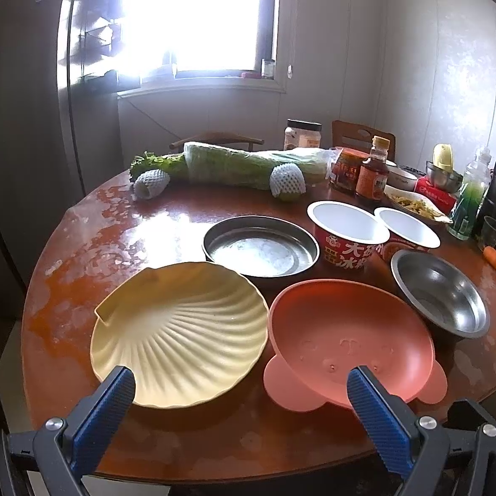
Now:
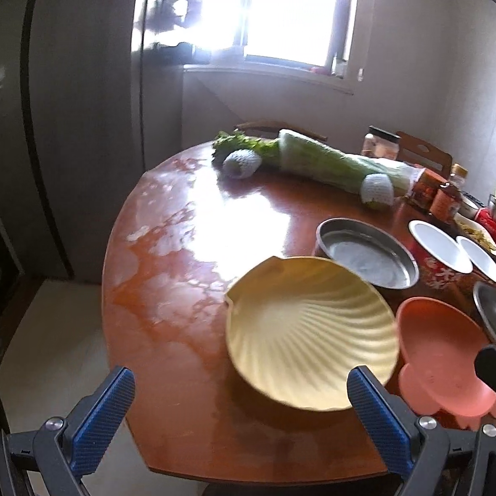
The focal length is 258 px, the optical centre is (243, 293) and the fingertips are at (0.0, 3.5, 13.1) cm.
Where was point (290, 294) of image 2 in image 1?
[166, 301]
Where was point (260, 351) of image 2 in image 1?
[129, 359]
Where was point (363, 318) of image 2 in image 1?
[236, 313]
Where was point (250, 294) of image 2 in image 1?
[124, 307]
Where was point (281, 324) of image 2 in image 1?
[152, 331]
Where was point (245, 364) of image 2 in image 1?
[109, 371]
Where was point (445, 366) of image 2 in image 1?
[355, 350]
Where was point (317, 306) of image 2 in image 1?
[191, 309]
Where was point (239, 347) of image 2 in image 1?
[107, 356]
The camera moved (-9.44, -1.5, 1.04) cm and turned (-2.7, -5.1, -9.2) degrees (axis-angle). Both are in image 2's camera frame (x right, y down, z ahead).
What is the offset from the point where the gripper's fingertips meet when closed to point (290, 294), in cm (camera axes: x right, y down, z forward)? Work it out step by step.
In image 1: (166, 301)
Lens distortion: small
With the camera's turn undone = (166, 301) rotated by (2.7, 5.1, 9.2) degrees = (191, 279)
Shift in x = 191 - 290 = -99 px
Pixels from centre = 191 - 243 = -52 px
Depth = (focal length * move right - pixels from centre * move ahead) / shift = (258 * (-9.44) - (-52) * 1.04) / (-99) = (-2435.52 - (-54.08)) / (-99) = -2381.44 / (-99) = 24.1 cm
Right of the camera = (x - centre x) * depth / focal length = (290 - 243) * 24.1 / 258 = 4.4 cm
Down from the camera = (y - centre y) * depth / focal length = (294 - 293) * 24.1 / 258 = 0.1 cm
Offset = (right, down, depth) - fingertips = (4.4, 0.1, 24.1) - (0.0, 3.5, 13.1) = (4.4, -3.4, 11.0) cm
If I closed now, would that point be between the fingertips? no
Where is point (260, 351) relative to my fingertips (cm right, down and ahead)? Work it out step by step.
In image 1: (129, 359)
Lens distortion: too large to triangulate
Depth by eye ≈ 18.9 cm
Right of the camera ≈ 1.2 cm
Down from the camera ≈ 4.4 cm
Offset = (right, down, depth) - fingertips = (1.2, 4.4, 18.9) - (0.0, 3.5, 13.1) = (1.2, 0.9, 5.8) cm
If I closed now, would that point be between the fingertips? no
